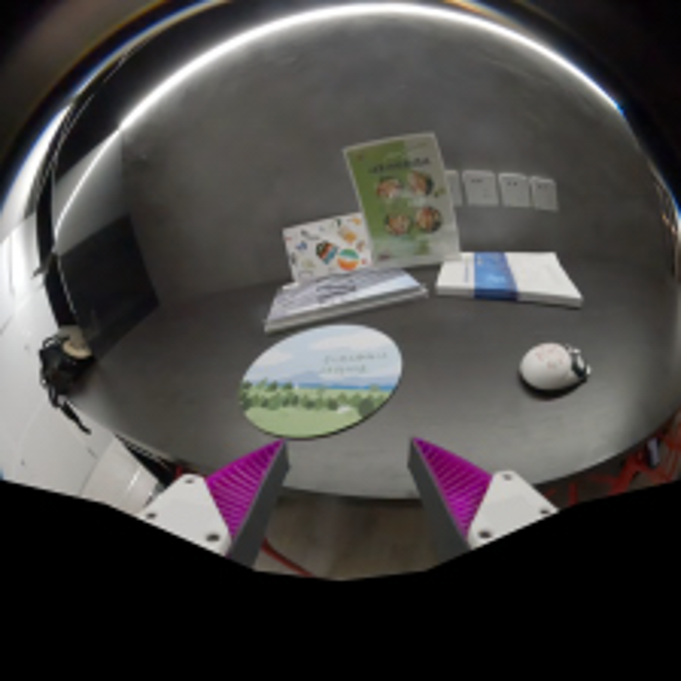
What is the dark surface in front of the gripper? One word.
Table
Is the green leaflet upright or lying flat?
The green leaflet is standing upright.
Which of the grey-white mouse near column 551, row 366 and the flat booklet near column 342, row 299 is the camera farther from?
flat booklet
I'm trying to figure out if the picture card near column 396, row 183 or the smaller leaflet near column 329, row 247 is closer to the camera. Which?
picture card
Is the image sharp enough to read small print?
No, the image is too low in resolution to read small print.
